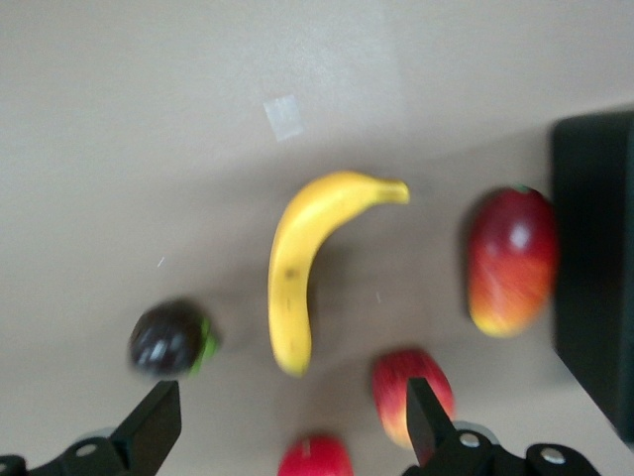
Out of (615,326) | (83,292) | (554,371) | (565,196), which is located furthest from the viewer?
(554,371)

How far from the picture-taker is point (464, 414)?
15.14 inches

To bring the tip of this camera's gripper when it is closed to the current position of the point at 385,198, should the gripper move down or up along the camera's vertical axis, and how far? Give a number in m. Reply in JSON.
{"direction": "up", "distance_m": 0.095}

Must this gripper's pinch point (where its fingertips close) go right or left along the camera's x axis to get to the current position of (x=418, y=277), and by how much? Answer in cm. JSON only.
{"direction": "right", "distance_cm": 9.7}

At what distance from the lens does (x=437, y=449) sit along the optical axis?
4.11 inches

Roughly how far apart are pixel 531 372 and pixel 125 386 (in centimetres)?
39.5

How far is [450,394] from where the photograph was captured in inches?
12.38

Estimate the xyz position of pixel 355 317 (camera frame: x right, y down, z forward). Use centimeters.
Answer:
(3.2, 6.9, 34.9)

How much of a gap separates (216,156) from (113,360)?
22.2cm

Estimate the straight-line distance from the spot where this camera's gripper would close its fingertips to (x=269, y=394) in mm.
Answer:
232

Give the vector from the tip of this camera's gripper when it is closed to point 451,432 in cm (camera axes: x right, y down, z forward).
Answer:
(4.9, -0.6, -5.2)

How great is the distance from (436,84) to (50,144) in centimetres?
30.3

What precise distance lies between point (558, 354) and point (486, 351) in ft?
0.21

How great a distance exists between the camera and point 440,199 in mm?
315

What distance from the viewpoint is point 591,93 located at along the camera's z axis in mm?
290

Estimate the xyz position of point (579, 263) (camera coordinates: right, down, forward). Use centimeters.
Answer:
(19.8, 1.6, 29.1)

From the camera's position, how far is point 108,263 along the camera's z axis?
0.33 meters

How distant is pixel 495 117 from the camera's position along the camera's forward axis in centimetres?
29.5

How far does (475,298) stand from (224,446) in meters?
0.29

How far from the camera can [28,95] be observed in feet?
0.94

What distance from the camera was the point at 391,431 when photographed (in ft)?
1.05

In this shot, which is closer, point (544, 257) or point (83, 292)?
point (544, 257)

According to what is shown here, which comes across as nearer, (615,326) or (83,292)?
(615,326)

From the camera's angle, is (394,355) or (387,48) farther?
(394,355)

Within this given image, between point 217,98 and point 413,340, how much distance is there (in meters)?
0.27

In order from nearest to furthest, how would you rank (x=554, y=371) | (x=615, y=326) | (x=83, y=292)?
(x=615, y=326) → (x=83, y=292) → (x=554, y=371)

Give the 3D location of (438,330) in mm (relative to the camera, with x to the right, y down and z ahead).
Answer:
(109, 82, 354)
